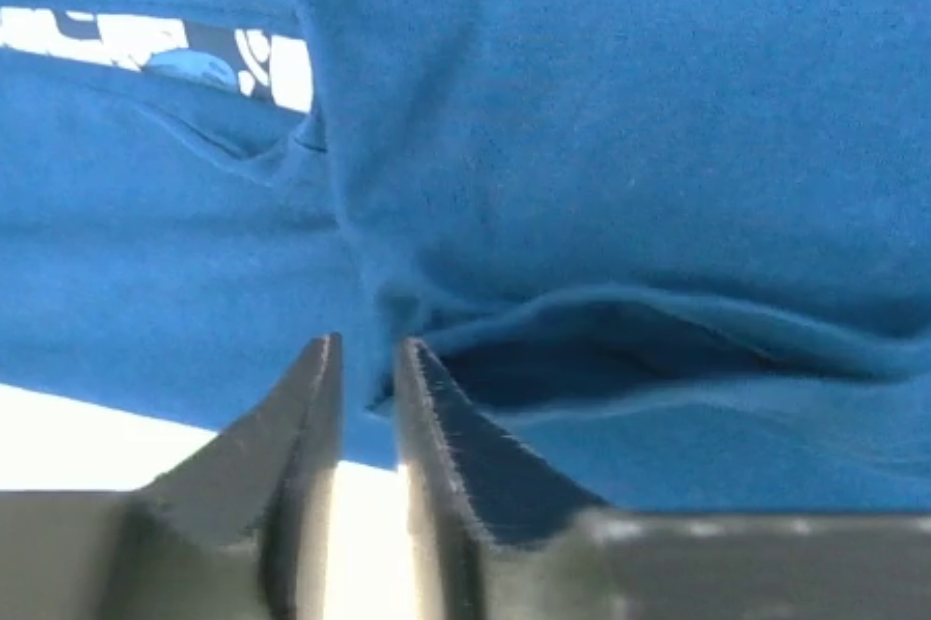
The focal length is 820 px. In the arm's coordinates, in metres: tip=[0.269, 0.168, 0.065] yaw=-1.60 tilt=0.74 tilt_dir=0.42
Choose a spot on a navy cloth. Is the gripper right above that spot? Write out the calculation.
Navy cloth: at (658, 137)
Going straight down, the gripper lands at: (433, 300)
Gap right in the image ≈ 0.047 m
Gap up in the image ≈ 0.038 m
Image right, in the arm's axes = (cos(yaw), sin(yaw)) = (cos(-1.60), sin(-1.60)) = (-0.029, -1.000)
Image up, in the arm's axes = (-sin(yaw), cos(yaw)) = (1.000, -0.029)
Move = gap right × image right + gap up × image up = 0.047 × (-0.029, -1.000) + 0.038 × (1.000, -0.029) = (0.037, -0.048) m
New position = tip + move = (0.269, 0.168) + (0.037, -0.048) = (0.306, 0.120) m
Distance to move = √(0.037² + (-0.048)²) = 0.061 m
Lined up (within 0.02 m)? 0.061 ≥ 0.02, so no
